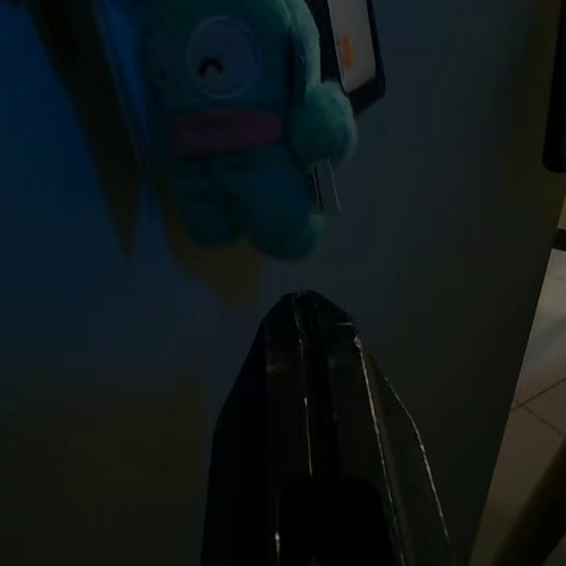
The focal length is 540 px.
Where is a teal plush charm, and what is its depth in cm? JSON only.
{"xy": [247, 114], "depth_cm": 16.5}
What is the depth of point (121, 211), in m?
0.21
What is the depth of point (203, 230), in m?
0.19
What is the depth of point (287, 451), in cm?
7.0
